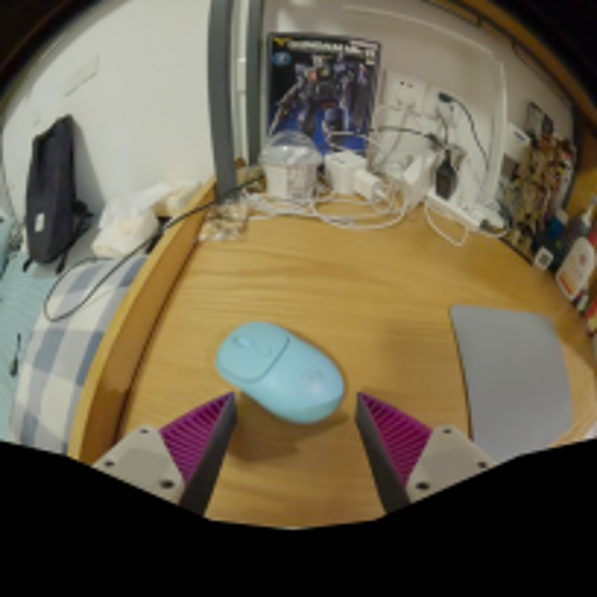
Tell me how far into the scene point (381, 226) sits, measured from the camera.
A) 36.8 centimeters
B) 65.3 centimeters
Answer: A) 36.8 centimeters
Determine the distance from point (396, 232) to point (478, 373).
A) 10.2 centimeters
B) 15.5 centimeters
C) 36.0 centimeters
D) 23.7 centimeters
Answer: D) 23.7 centimeters
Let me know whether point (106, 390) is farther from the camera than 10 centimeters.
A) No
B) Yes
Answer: B) Yes
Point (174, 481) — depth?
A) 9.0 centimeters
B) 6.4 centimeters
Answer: B) 6.4 centimeters
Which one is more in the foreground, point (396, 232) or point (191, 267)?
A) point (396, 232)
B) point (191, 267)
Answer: B) point (191, 267)
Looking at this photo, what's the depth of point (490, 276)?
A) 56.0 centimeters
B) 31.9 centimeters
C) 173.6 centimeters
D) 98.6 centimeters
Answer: B) 31.9 centimeters
